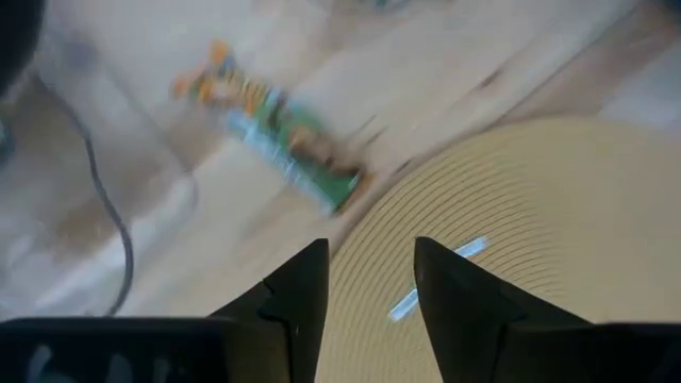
The distance between the lens and point (436, 175) is 229 millimetres.
From the viewpoint of this photo, the small white slip located at (403, 306) is 244 millimetres away.
The camera sees point (195, 156) at a depth of 216 millimetres.
Point (437, 170) and the small white slip located at (403, 306) are 98 millimetres apart.
The camera is separated from point (437, 170) by 229 millimetres.
In camera coordinates, point (609, 132) has a depth of 234 millimetres.
